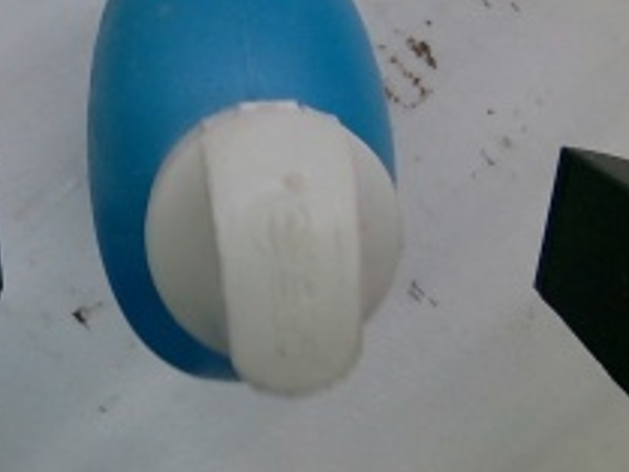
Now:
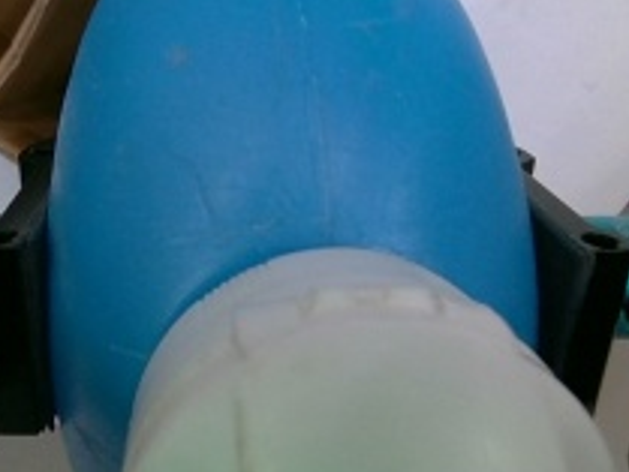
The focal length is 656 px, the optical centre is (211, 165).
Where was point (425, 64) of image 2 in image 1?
moved
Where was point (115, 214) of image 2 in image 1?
moved
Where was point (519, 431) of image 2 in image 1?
on the gripper
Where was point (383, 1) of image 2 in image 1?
moved
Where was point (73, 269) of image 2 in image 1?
on the gripper
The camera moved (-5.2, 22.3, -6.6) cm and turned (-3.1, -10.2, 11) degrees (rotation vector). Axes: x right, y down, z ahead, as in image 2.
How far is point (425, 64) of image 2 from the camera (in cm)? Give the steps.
Same point in image 1: it moved, so can't triangulate
Estimated depth ≈ 8.4 cm
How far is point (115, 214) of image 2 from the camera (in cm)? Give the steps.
Same point in image 1: it moved, so can't triangulate
Estimated depth ≈ 7.8 cm
